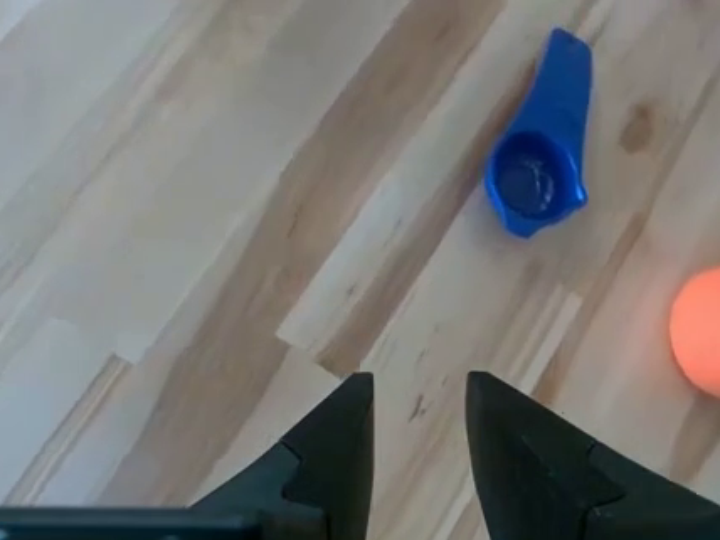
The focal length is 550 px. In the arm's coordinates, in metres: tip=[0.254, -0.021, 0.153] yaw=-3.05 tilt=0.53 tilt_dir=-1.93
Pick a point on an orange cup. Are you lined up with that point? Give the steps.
Orange cup: pixel (704, 323)
Where the gripper would land: (315, 382)
Error right in the picture ≈ 0.204 m
Error up in the picture ≈ 0.031 m
Picture right, in the arm's axes = (cos(yaw), sin(yaw)) = (cos(-3.05), sin(-3.05)) = (-0.996, -0.091)
Picture up, in the arm's axes = (-sin(yaw), cos(yaw)) = (0.091, -0.996)
Move = error right × picture right + error up × picture up = 0.204 × (-0.996, -0.091) + 0.031 × (0.091, -0.996) = (-0.200, -0.049) m
Goal = tip + move = (0.254, -0.021) + (-0.200, -0.049) = (0.054, -0.070) m
Length of the move = √((-0.200)² + (-0.049)²) = 0.206 m
Lined up (within 0.02 m)? 0.206 ≥ 0.02, so no
